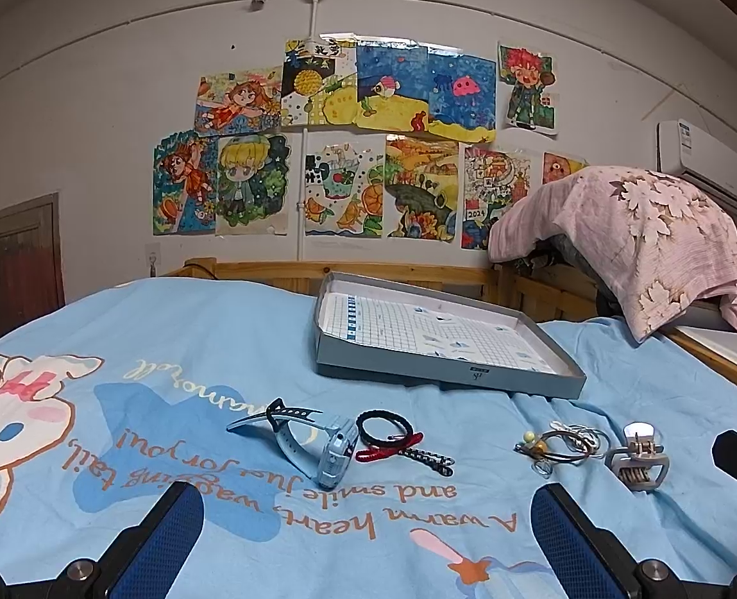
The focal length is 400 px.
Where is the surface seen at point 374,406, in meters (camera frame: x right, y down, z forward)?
(0.006, 0.107, 0.387)

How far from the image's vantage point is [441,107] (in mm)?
1249

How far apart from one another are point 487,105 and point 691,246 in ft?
2.983

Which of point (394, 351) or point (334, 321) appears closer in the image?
point (394, 351)

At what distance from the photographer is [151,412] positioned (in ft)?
0.914

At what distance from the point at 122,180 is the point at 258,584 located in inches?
57.92

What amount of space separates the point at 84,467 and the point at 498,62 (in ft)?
5.184

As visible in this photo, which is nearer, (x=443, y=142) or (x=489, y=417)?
(x=489, y=417)

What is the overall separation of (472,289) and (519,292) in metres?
0.171

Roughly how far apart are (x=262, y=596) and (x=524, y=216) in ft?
3.723

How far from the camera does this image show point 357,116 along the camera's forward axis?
1.238 metres

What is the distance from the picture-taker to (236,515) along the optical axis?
200mm

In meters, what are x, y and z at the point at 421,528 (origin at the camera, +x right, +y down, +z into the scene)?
(0.033, 0.137, 0.209)

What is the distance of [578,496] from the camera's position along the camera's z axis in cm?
25.5

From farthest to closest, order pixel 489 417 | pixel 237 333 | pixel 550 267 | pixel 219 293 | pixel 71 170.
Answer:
pixel 71 170 > pixel 550 267 > pixel 219 293 > pixel 237 333 > pixel 489 417

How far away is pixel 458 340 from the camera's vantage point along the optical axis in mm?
545

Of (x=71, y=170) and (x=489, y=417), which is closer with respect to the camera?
(x=489, y=417)

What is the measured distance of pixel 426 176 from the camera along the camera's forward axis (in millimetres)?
1297

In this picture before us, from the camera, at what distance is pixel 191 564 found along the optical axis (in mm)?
154

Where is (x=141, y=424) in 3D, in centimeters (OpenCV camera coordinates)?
(-17.9, 9.1, 26.2)

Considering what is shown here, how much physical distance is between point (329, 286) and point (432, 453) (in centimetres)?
35.1

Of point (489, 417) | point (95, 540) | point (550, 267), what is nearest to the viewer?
point (95, 540)

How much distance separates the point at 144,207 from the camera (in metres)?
1.234
